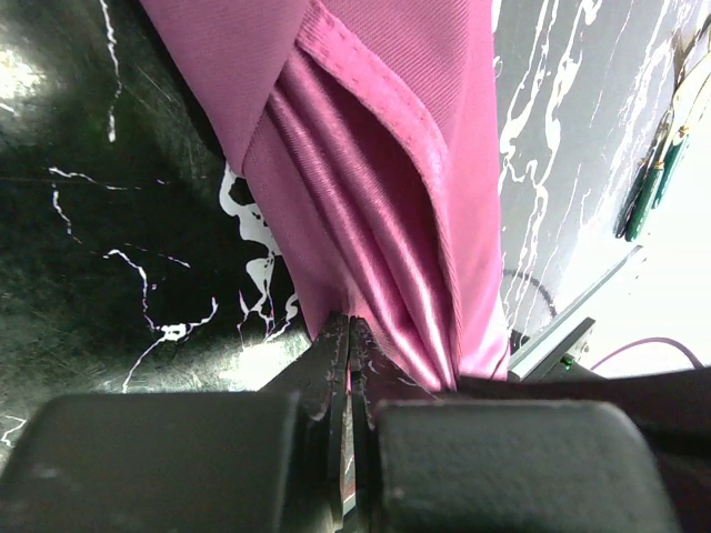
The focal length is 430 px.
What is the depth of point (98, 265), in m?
0.089
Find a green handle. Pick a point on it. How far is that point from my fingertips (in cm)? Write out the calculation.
Where the fingertips would meet: at (351, 326), depth ≈ 14.9 cm
Green handle: at (642, 205), depth ≈ 41.6 cm
Forward = object depth - fingertip depth = 41.6 - 14.9 = 26.7 cm
Right of the fingertips ≈ 27.9 cm
Down from the fingertips ≈ -8.2 cm
Distance = √(forward² + right² + down²) = √(26.7² + 27.9² + (-8.2)²) = 39.5 cm
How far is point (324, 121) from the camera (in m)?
0.103
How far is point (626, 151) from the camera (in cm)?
32.5
